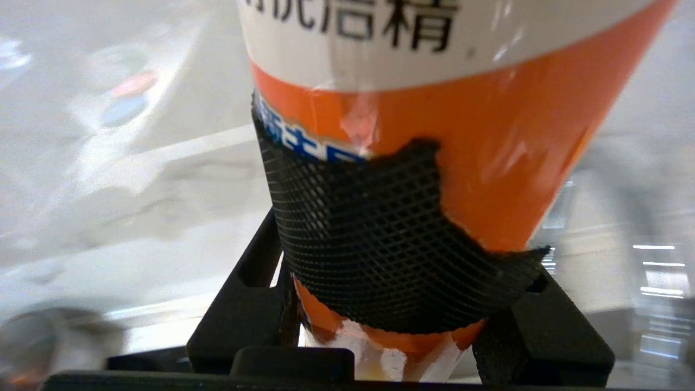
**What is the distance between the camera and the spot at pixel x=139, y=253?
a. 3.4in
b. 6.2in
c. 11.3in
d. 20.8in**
d

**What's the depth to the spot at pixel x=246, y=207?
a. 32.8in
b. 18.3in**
b

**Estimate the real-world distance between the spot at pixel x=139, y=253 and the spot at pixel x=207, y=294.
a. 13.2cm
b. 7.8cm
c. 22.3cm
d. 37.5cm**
a

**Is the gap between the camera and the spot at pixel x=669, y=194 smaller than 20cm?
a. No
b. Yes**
a

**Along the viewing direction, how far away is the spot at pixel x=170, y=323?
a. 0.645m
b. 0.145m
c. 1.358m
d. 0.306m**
a

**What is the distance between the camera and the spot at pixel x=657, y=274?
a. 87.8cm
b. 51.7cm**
b

